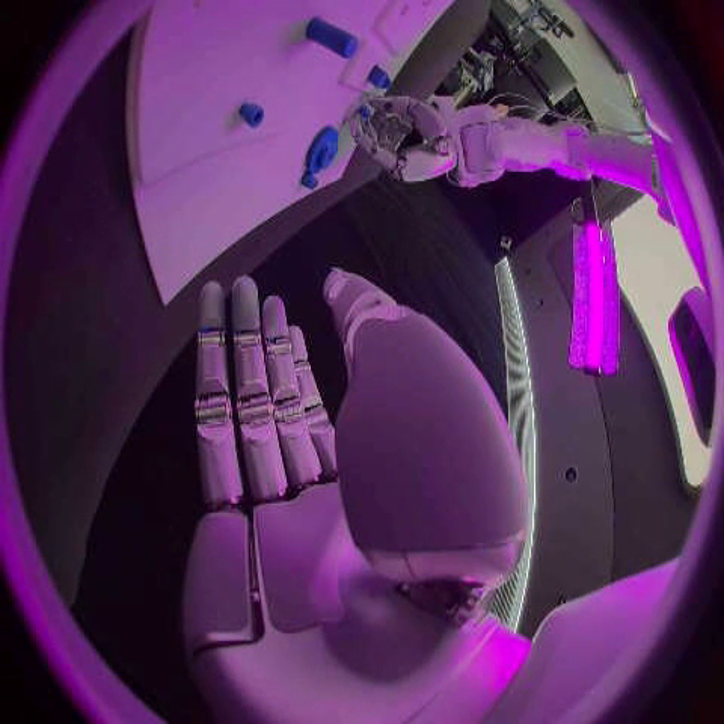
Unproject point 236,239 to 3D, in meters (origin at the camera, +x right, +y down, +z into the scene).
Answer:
(-0.147, -0.117, 0.203)

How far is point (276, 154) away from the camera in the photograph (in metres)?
0.166

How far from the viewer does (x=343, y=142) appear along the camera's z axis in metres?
0.270

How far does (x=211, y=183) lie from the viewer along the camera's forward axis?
0.395ft

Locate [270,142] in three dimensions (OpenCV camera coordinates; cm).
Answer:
(-8.6, -17.3, 14.6)

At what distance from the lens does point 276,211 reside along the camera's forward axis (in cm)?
24.9

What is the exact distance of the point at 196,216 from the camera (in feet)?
0.419

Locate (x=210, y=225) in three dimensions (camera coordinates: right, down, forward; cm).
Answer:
(-14.3, -10.5, 15.1)

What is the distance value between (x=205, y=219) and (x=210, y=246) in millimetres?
33

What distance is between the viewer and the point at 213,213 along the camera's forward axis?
14.5 cm

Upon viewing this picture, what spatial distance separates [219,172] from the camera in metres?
0.120

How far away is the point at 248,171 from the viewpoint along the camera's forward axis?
149 millimetres

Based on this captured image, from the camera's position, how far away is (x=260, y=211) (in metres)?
0.214
